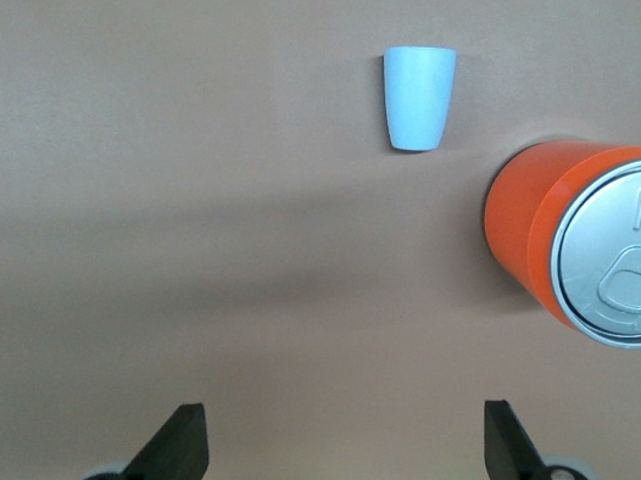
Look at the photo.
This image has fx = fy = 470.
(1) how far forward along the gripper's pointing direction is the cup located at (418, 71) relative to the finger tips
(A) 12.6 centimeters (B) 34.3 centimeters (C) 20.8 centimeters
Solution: B
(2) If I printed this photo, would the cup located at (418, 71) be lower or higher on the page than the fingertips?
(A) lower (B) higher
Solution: B
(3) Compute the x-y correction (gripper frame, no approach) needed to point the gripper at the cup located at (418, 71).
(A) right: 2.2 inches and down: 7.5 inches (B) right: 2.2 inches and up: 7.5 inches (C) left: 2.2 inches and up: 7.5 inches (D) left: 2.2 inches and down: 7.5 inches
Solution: B
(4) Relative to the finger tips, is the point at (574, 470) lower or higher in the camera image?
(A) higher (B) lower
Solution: B
